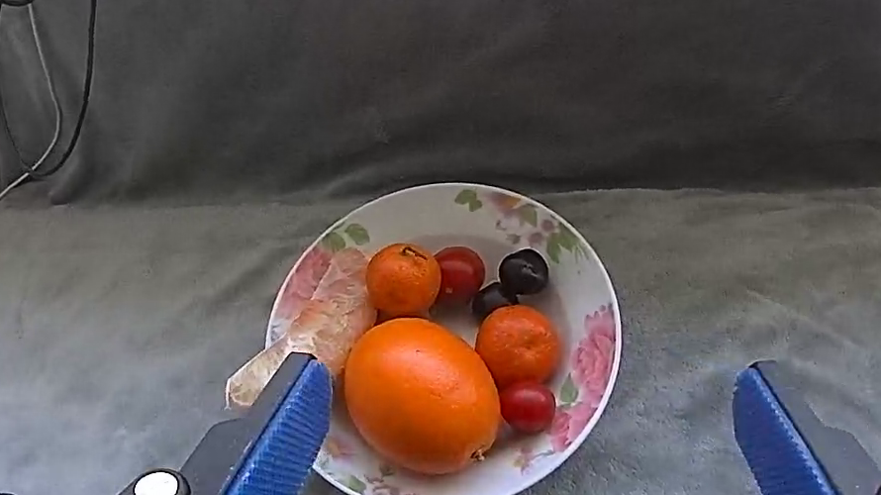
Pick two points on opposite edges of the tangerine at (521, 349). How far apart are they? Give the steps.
Physical size ≈ 3.9 cm
Opposite edges: (497, 310), (541, 381)
Size in the image = sqrt((541 - 497)^2 + (381 - 310)^2) = 84 px
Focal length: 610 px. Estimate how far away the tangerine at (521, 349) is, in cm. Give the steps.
Depth = focal length * physical size / size in the image = 610 * 3.9 / 84 = 28.3 cm
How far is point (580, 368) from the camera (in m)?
0.280
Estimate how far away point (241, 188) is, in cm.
40.6
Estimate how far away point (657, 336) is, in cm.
30.9
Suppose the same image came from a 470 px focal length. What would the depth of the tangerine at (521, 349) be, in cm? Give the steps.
Depth = focal length * physical size / size in the image = 470 * 3.9 / 84 = 21.8 cm
